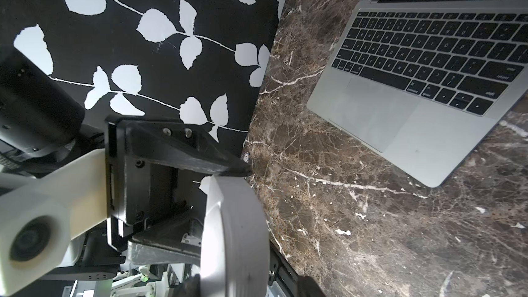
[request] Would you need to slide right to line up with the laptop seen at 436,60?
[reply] yes
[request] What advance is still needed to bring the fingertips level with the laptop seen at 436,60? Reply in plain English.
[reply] Measured along the approach axis, the fingertips are short of the laptop seen at 436,60 by 261 millimeters.
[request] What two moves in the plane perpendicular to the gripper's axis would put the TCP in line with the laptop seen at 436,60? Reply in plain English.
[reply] In the tool frame, pointing the fingers straight at the laptop seen at 436,60 calls for a shift of 266 millimeters to the right and 81 millimeters up.
